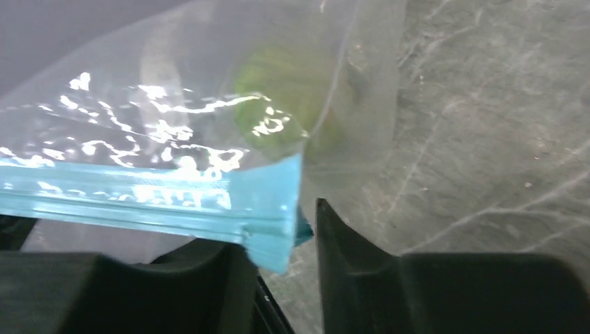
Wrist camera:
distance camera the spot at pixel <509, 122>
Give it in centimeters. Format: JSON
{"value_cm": 18.5}
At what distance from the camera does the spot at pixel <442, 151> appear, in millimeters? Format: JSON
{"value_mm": 213}
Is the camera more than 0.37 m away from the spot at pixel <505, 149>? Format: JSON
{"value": false}
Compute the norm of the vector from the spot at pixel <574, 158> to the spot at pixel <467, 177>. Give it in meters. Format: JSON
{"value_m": 0.055}
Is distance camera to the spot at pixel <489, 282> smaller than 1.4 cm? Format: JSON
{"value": false}
